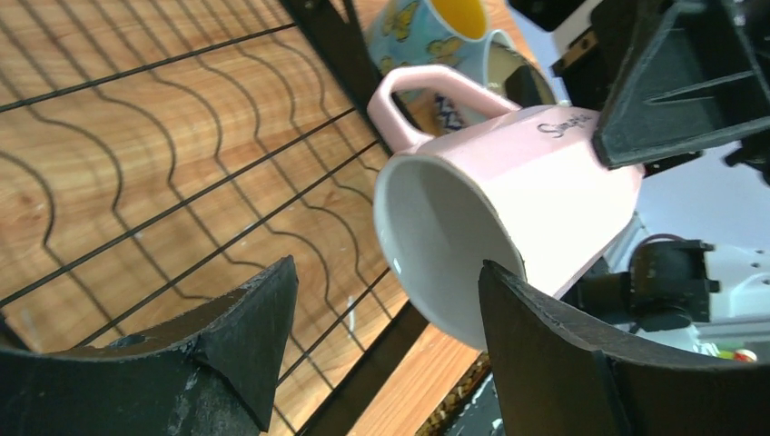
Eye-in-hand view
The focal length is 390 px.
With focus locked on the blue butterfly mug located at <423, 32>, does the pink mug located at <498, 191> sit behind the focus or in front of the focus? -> In front of the focus.
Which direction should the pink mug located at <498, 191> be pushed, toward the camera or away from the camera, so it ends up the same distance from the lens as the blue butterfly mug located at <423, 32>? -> Away from the camera.
